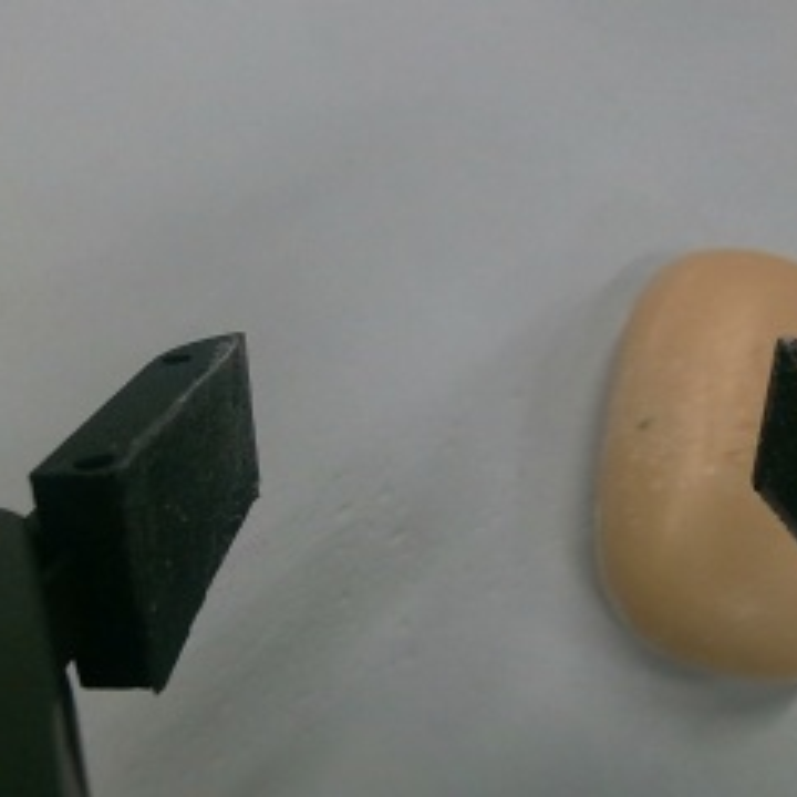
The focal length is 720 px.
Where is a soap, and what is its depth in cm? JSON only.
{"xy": [718, 589], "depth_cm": 13.0}
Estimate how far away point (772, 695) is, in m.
0.143
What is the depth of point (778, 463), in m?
0.102
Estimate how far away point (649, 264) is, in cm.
18.1
